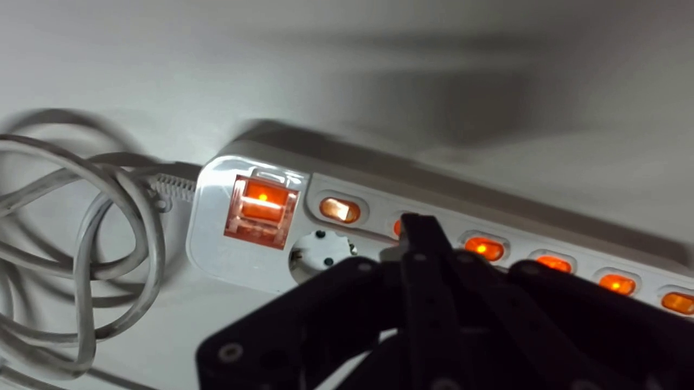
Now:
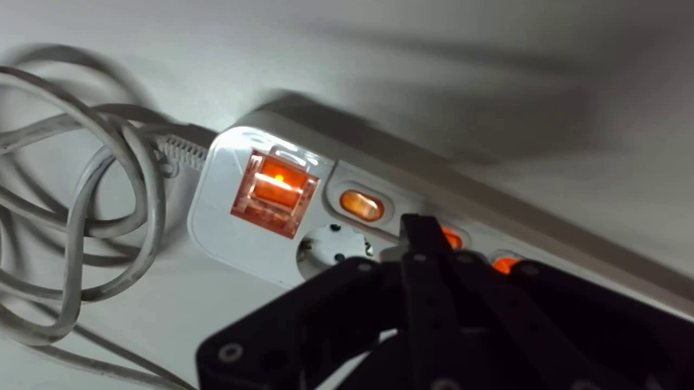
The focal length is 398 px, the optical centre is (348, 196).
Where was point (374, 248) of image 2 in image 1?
[360, 248]
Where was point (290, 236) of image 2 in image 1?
[281, 247]
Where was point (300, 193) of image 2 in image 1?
[283, 207]
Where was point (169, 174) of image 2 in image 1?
[163, 209]
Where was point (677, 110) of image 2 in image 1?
[599, 88]
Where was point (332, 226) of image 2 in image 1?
[317, 233]
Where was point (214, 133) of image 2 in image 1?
[200, 166]
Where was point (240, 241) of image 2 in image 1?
[236, 259]
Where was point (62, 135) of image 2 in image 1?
[60, 188]
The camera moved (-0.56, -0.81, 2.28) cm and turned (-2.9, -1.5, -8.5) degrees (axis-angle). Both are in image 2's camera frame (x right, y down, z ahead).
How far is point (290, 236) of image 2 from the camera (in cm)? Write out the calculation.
Same point in image 1: (281, 247)
Lens distortion: small
Corrected for the turn = (281, 247) rotated by (2.9, 1.5, 8.5) degrees = (287, 217)
Shift in y = 217 - 236 = -19 px
Pixels from centre = 217 - 196 = 21 px
Depth = (focal length × move down - pixels from centre × move ahead) / shift = (398 × (-0.81) - 21 × 2.28) / (-19) = (-322.38 - 47.88) / (-19) = -370.26 / (-19) = 19.5 cm
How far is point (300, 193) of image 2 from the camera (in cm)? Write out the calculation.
Same point in image 1: (283, 207)
Lens distortion: small
Corrected for the turn = (283, 207) rotated by (2.9, 1.5, 8.5) degrees = (294, 178)
Shift in y = 178 - 193 = -15 px
Pixels from centre = 178 - 196 = -18 px
Depth = (focal length × move down - pixels from centre × move ahead) / shift = (398 × (-0.81) - (-18) × 2.28) / (-15) = (-322.38 - (-41.04)) / (-15) = -281.34 / (-15) = 18.8 cm
